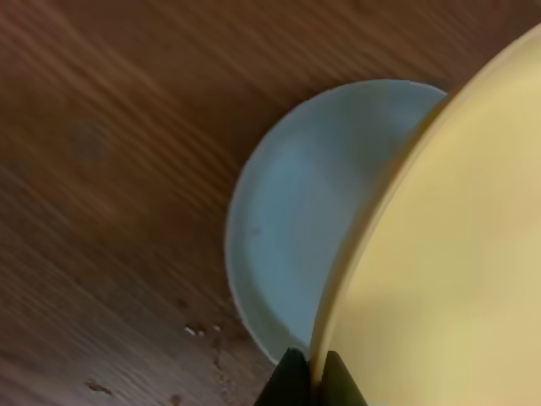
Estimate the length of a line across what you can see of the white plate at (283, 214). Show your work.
True span ≈ 15.3 cm
Opposite edges: (242, 321), (372, 81)
Span in the image = √((372 - 242)² + (321 - 81)²) = 273 px
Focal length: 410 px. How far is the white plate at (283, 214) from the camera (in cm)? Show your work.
Distance from the camera = focal length × true span / span in the image = 410 × 15.3 / 273 = 23.0 cm
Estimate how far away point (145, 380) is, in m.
0.230
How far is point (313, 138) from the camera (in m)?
0.229
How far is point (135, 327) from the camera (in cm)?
22.9
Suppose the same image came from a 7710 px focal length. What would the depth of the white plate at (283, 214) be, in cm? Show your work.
Distance from the camera = focal length × true span / span in the image = 7710 × 15.3 / 273 = 432.1 cm
